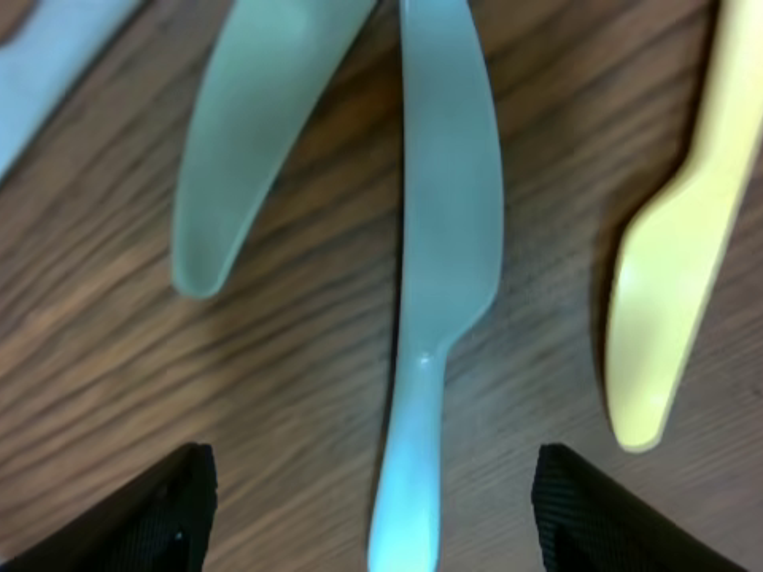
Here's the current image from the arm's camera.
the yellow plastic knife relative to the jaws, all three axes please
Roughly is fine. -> right by 7 centimeters, up by 4 centimeters, forward by 4 centimeters
